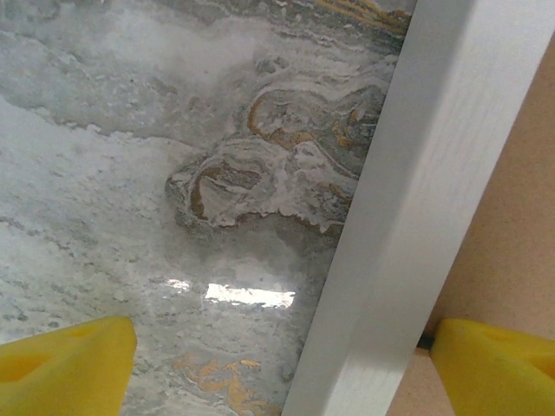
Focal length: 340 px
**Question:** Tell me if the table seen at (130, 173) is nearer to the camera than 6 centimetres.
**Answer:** No.

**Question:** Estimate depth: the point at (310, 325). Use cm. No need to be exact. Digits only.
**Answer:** 11

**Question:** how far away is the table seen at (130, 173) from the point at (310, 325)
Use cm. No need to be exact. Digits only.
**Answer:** 7

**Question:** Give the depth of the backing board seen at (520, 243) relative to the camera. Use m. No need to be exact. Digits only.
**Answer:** 0.10

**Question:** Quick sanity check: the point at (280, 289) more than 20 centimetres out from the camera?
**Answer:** No.

